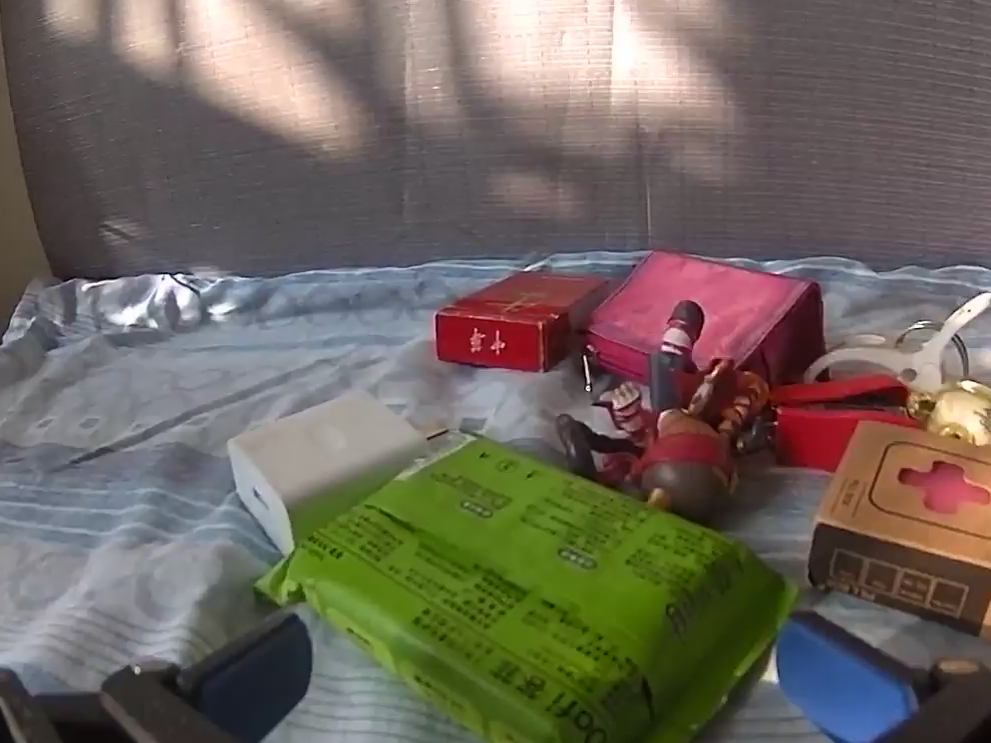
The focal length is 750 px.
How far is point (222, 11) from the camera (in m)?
0.356
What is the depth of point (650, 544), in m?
0.183
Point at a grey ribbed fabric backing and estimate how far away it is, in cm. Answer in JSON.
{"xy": [536, 42], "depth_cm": 36.4}
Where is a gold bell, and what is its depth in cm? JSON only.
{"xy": [965, 409], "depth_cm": 23.6}
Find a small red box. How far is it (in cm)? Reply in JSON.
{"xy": [507, 330], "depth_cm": 32.5}
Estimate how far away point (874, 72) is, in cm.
35.0
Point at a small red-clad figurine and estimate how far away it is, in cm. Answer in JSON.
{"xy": [676, 431], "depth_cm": 23.8}
